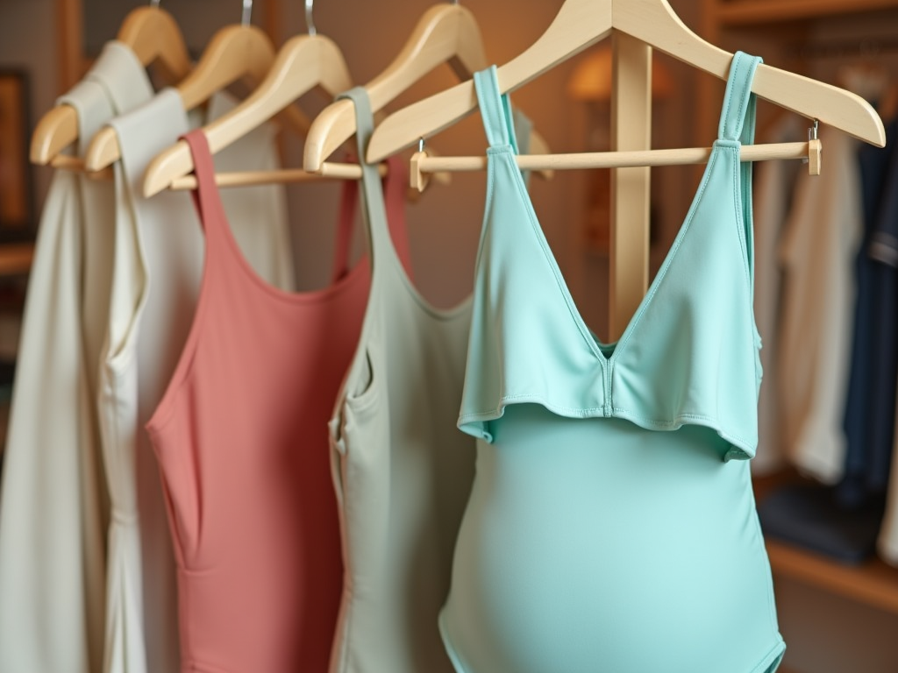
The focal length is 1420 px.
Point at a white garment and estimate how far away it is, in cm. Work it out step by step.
Pixel: (818, 309)
Endpoints: (810, 474), (831, 132)
Size in the image = √((831 − 810)² + (474 − 132)²) = 343 px
True size ≈ 47.4 cm
Distance from the camera = focal length × true size ÷ size in the image = 1420 × 47.4 ÷ 343 = 196.2 cm
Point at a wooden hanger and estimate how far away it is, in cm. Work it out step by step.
Pixel: (210, 81)
Endpoints: (84, 158), (273, 45)
Size in the image = √((273 − 84)² + (158 − 45)²) = 220 px
True size ≈ 24.8 cm
Distance from the camera = focal length × true size ÷ size in the image = 1420 × 24.8 ÷ 220 = 160.1 cm
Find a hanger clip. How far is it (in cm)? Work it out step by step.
Pixel: (814, 150)
Endpoints: (814, 174), (815, 119)
Size in the image = √((815 − 814)² + (174 − 119)²) = 55 px
True size ≈ 4.7 cm
Distance from the camera = focal length × true size ÷ size in the image = 1420 × 4.7 ÷ 55 = 121.3 cm
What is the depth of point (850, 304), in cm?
194.9
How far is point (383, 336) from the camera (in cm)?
137.3
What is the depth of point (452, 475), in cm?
148.3
